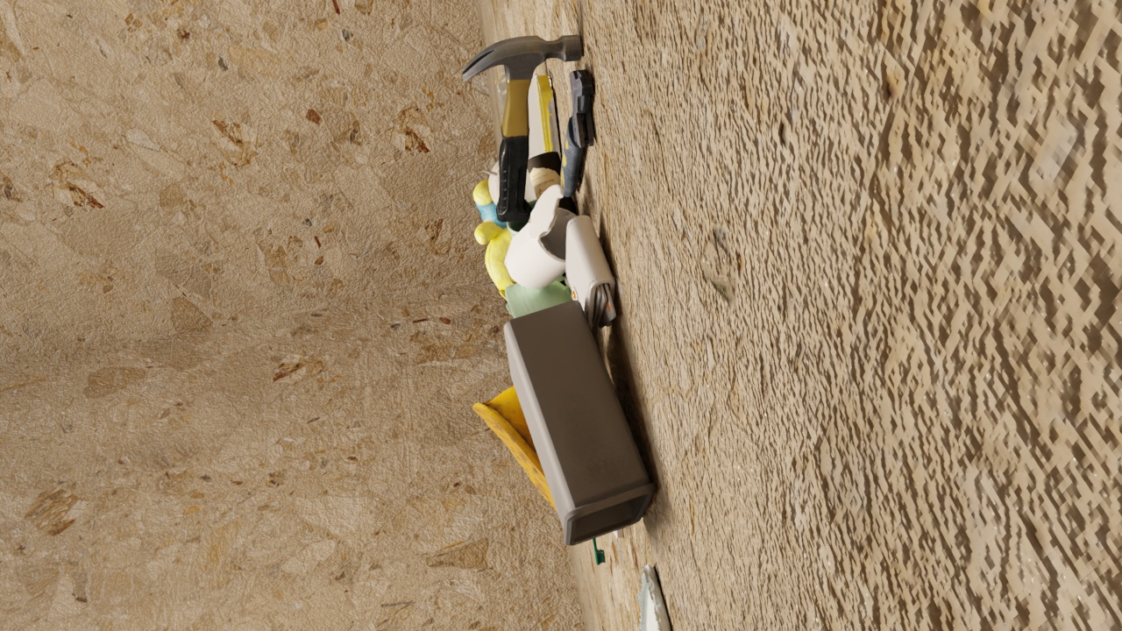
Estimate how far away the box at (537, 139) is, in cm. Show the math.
Edges: (550, 76), (496, 202)
Real span parallel to the image plane ≈ 19.7 cm
Span in the image = √((550 − 496)² + (202 − 76)²) = 137 px
Focal length ≈ 800 px
Depth = focal length × real span ÷ span in the image = 800 × 19.7 ÷ 137 = 115.0 cm
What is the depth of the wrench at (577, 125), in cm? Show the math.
Edges: (585, 69), (572, 197)
Real span parallel to the image plane ≈ 14.4 cm
Span in the image = √((585 − 572)² + (197 − 69)²) = 129 px
Depth = focal length × real span ÷ span in the image = 800 × 14.4 ÷ 129 = 89.3 cm
